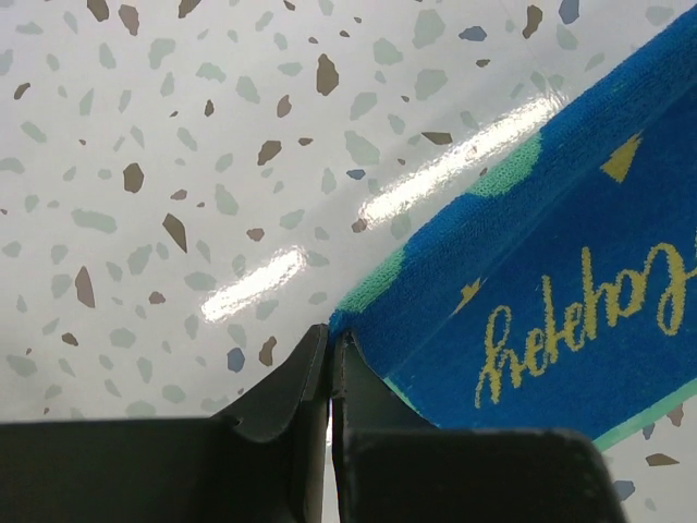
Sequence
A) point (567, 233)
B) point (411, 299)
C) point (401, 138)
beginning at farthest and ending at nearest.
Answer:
point (401, 138) > point (567, 233) > point (411, 299)

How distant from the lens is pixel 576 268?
0.787 feet

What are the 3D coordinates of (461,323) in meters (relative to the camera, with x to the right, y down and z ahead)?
(0.059, 0.033, 0.238)

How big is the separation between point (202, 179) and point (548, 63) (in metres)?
0.223

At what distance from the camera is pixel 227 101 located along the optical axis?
0.266 meters

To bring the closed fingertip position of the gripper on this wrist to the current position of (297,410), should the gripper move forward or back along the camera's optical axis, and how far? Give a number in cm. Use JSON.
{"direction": "back", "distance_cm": 7.0}

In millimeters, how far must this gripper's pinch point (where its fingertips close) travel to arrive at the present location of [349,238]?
122

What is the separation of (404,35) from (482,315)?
0.174 metres

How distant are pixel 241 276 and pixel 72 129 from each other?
14.8cm

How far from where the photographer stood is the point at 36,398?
0.284m

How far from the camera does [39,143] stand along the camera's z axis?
277 millimetres

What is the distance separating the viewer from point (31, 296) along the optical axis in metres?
0.281

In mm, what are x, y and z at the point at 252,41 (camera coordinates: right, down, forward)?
(-65, -139, 263)

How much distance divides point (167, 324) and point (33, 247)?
10.5cm

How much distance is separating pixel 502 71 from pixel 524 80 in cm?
1.4

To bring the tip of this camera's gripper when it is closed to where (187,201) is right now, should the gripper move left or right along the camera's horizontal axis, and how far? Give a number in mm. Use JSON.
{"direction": "left", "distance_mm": 99}

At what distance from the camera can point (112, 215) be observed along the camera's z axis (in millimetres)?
275

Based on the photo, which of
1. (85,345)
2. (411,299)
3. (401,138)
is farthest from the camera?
(85,345)

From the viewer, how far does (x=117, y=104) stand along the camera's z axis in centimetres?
27.2

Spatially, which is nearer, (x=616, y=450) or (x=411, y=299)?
(x=411, y=299)

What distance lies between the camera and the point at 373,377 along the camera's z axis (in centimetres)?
9.7

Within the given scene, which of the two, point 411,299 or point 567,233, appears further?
point 567,233

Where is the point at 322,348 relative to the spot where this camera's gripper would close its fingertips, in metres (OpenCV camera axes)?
(-0.001, -0.001, -0.029)

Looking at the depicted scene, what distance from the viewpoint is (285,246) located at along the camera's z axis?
0.874 ft

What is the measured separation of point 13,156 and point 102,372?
6.10 inches

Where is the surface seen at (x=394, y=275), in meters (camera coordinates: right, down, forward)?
(0.013, 0.003, 0.145)

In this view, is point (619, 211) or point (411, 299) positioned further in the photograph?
point (619, 211)
